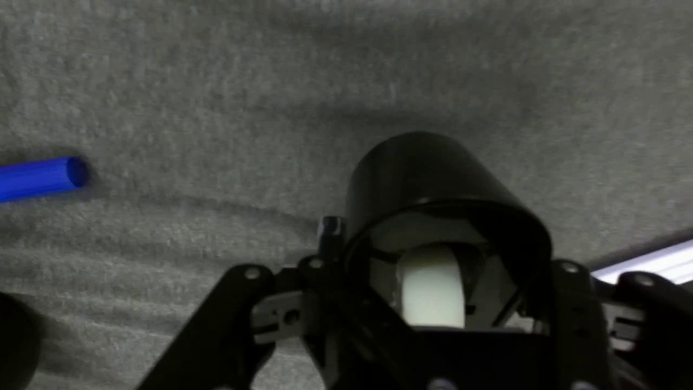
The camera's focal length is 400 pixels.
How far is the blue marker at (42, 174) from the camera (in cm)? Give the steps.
Real size ≈ 1.7 cm
Opposite edges: (41, 160), (45, 195)
Size in the image = √((45 − 41)² + (195 − 160)²) = 35 px
Depth = focal length × real size ÷ size in the image = 400 × 1.7 ÷ 35 = 19.4 cm
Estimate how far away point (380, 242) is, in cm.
14.0
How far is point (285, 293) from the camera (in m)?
0.114
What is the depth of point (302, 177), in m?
0.215
